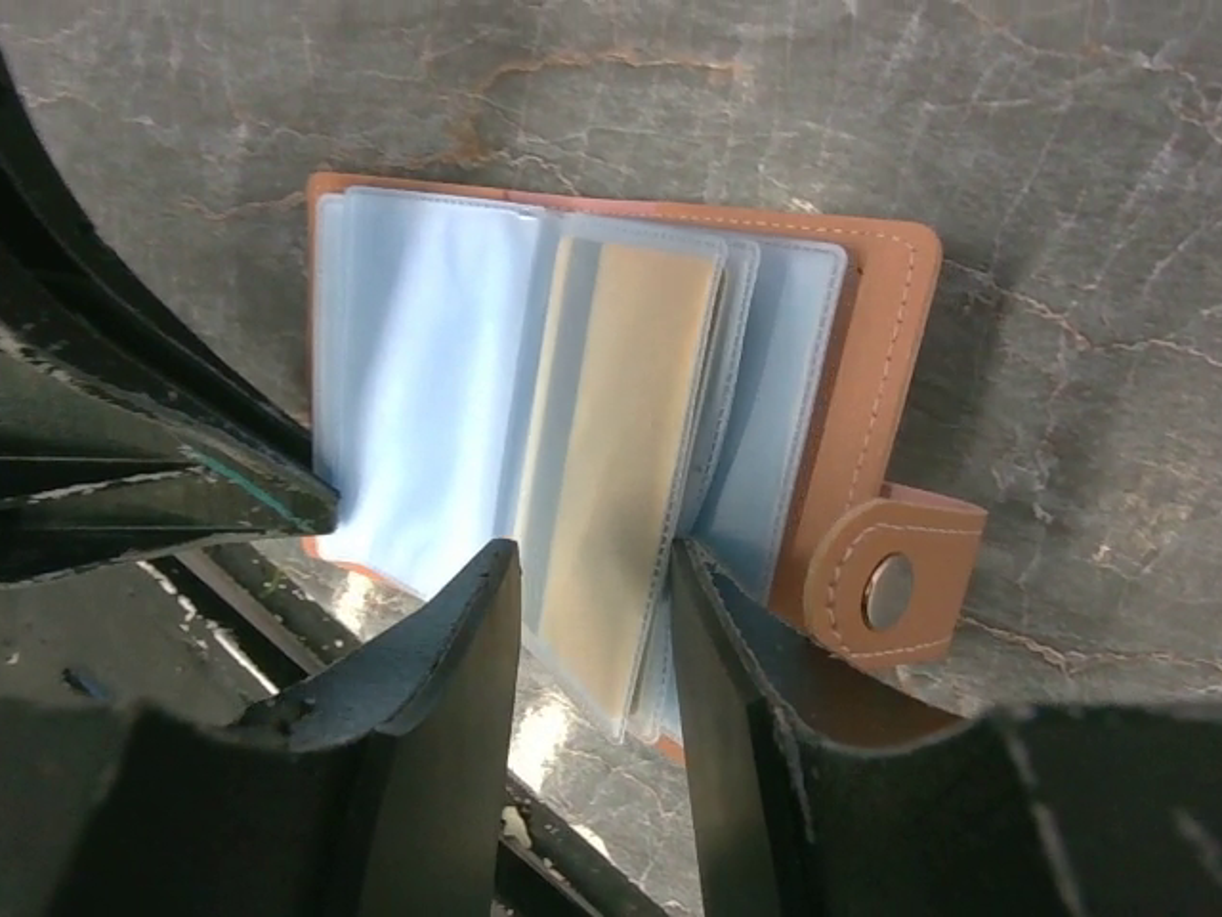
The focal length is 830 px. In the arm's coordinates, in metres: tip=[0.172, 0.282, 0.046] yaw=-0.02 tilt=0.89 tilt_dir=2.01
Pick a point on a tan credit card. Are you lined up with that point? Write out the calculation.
Tan credit card: at (627, 423)
Where the gripper would land, going straight down: (623, 544)
Offset right in the image ≈ 0.001 m
Offset up in the image ≈ 0.023 m
Image right, in the arm's axes = (cos(yaw), sin(yaw)) = (cos(-0.02), sin(-0.02)) = (1.000, -0.020)
Image up, in the arm's axes = (-sin(yaw), cos(yaw)) = (0.020, 1.000)
Move = offset right × image right + offset up × image up = 0.001 × (1.000, -0.020) + 0.023 × (0.020, 1.000) = (0.001, 0.023) m
Target = tip + move = (0.172, 0.282) + (0.001, 0.023) = (0.173, 0.305) m
Length of the move = √(0.001² + 0.023²) = 0.023 m
Lined up (within 0.02 m)? 0.023 ≥ 0.02, so no
